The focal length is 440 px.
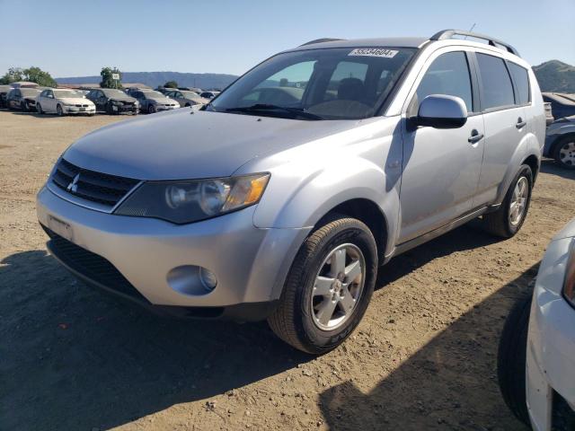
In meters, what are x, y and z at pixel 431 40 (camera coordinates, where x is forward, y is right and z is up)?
(3.26, 1.06, 1.29)

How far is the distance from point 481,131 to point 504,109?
642 mm

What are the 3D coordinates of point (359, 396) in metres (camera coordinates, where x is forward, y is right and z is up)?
(2.28, 0.37, -0.93)

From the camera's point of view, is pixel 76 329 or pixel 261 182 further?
pixel 76 329

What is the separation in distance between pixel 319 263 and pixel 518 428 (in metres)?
1.21

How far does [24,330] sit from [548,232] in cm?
502

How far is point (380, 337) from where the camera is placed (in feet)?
9.20

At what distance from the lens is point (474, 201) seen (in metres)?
3.67

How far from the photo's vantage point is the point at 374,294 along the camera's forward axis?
3.34 meters

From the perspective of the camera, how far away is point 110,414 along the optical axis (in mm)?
2109

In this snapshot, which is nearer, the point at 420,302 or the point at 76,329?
the point at 76,329

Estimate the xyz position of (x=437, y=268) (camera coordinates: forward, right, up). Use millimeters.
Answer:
(3830, 1302, -462)

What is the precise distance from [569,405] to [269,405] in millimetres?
1312

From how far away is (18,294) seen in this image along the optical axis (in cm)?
312

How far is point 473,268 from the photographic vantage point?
3869mm

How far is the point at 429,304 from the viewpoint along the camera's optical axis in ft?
10.6

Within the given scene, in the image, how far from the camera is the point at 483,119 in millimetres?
3562

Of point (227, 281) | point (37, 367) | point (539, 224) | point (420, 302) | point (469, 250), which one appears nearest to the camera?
point (227, 281)

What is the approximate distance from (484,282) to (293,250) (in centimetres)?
218

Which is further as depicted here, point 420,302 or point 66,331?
point 420,302

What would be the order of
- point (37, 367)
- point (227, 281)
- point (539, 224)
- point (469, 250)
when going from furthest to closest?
point (539, 224)
point (469, 250)
point (37, 367)
point (227, 281)

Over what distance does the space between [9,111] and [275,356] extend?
2803cm

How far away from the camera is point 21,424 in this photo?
6.66 feet
